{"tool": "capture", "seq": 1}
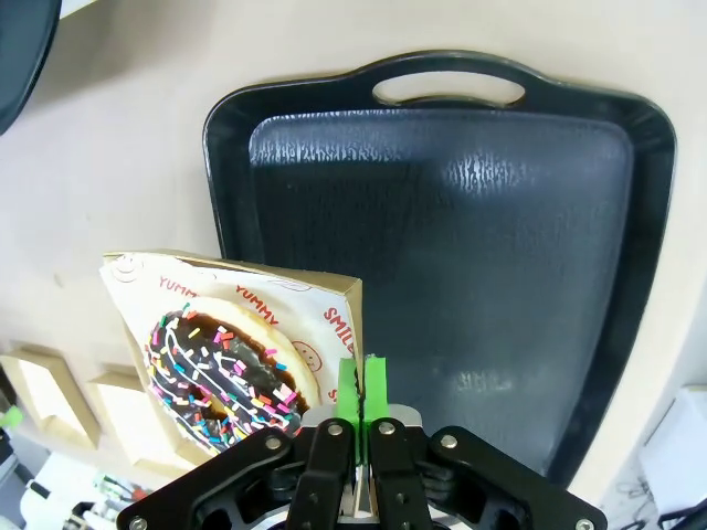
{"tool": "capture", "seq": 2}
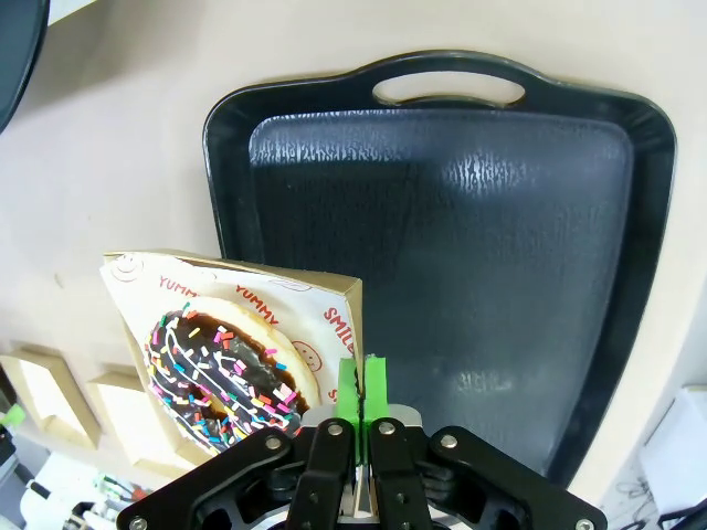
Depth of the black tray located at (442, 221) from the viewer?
The black tray located at (442, 221) sits about 0.245 meters away.
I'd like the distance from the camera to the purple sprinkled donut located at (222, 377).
Roughly 0.146 meters from the viewpoint.
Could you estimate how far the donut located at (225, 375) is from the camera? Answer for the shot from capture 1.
Approximately 0.146 meters.
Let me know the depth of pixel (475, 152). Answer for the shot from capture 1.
Around 0.223 meters.
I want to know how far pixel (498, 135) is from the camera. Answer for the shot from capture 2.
Roughly 0.217 meters from the viewpoint.
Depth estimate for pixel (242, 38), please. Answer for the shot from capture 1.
I'd estimate 0.205 meters.
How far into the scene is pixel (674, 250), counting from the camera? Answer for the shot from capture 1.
0.230 meters, roughly.
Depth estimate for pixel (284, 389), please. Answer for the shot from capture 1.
About 0.144 meters.
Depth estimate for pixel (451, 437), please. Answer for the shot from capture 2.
Maybe 0.096 meters.
